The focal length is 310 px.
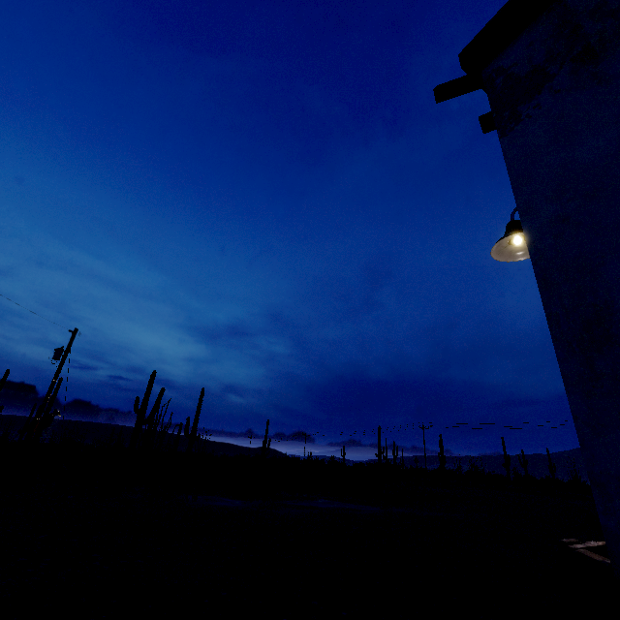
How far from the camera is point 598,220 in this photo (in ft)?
4.38

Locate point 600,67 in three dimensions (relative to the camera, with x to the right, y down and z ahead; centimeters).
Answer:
(141, -118, 151)

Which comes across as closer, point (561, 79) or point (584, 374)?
point (584, 374)

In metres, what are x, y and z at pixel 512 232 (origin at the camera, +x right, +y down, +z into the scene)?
(1.80, -0.69, 2.75)

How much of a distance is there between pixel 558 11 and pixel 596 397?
2.20m

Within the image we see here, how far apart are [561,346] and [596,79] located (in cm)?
133

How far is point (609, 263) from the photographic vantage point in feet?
4.12

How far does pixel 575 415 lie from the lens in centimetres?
121

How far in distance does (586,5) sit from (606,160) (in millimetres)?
1032

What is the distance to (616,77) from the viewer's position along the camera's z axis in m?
1.43

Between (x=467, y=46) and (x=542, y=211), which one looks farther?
(x=467, y=46)

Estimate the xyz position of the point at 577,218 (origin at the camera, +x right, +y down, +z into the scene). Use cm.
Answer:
(121, -41, 140)

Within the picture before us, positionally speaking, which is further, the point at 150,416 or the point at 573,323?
the point at 150,416

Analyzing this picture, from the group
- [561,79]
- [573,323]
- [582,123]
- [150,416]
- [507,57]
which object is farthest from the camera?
[150,416]

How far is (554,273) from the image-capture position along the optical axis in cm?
142

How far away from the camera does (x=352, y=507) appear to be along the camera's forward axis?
14.9 m

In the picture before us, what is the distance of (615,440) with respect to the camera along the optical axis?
1097 mm

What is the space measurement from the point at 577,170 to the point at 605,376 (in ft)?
3.16

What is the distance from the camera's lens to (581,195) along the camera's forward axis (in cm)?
142

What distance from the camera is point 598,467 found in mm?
1114

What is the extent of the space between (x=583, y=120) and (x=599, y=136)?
14 centimetres

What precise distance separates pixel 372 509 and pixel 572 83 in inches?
652

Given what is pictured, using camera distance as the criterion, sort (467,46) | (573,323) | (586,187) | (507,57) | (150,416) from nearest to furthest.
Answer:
(573,323) → (586,187) → (507,57) → (467,46) → (150,416)
